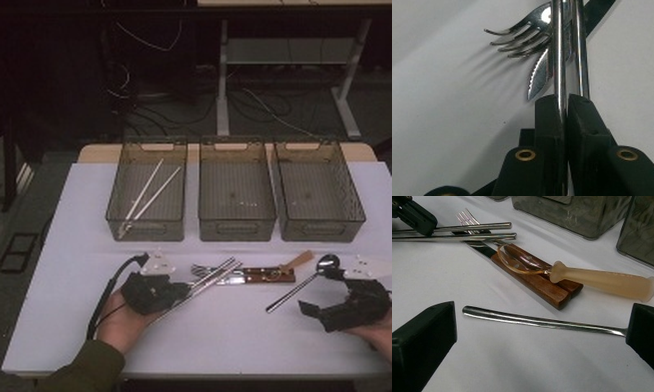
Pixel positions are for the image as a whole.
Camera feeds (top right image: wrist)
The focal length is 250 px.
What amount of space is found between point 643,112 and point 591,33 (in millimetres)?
58

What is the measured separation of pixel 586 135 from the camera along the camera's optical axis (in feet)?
0.245

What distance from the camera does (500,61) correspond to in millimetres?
138

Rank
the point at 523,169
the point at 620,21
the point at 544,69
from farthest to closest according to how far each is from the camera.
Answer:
1. the point at 620,21
2. the point at 544,69
3. the point at 523,169

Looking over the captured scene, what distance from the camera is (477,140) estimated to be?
0.117m

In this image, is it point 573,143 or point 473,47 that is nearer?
point 573,143

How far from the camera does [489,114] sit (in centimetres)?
12.3

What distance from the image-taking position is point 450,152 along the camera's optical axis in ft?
0.373

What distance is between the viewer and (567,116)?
0.317ft

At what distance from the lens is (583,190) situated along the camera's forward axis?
3.05 inches

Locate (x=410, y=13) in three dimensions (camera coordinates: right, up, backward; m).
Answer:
(-0.067, 0.051, -0.152)

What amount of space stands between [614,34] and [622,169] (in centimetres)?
11.0

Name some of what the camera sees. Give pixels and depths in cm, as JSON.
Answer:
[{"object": "fork", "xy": [523, 34], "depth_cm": 14.5}]

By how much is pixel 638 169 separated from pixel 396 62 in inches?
5.01

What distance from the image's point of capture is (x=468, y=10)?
6.10 inches

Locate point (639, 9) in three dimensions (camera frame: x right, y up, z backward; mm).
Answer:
(80, 61, -163)

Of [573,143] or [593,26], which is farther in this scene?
[593,26]
